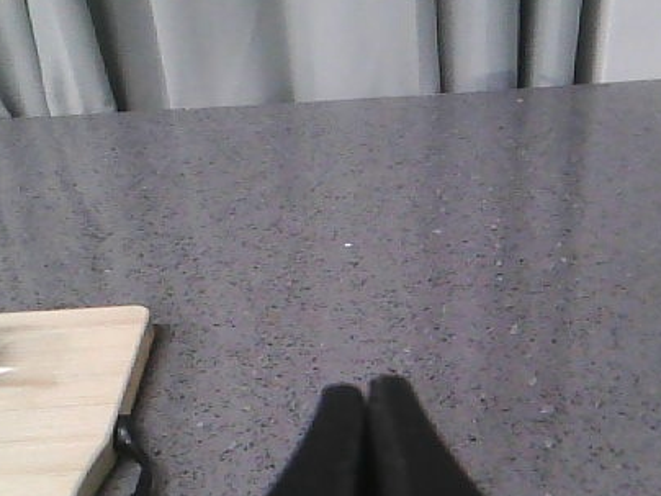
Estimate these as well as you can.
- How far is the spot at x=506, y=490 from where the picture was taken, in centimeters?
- 35.2 cm from the camera.
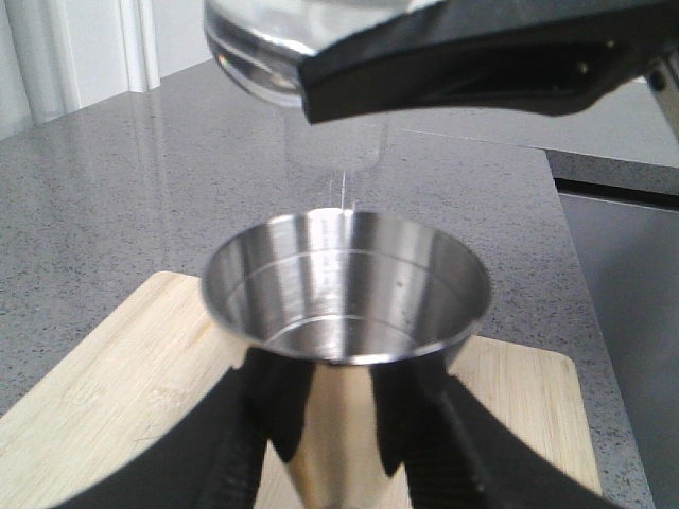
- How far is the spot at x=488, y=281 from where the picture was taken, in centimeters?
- 8.6 cm from the camera.
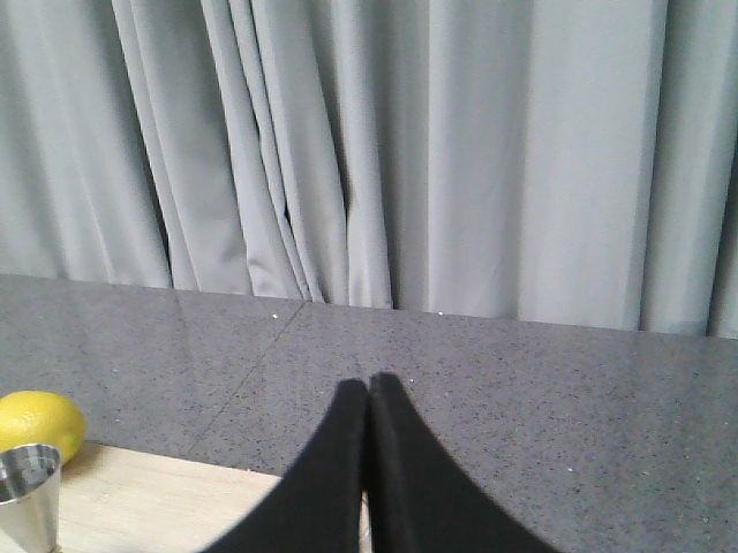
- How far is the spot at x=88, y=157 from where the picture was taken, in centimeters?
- 76.4 cm from the camera.
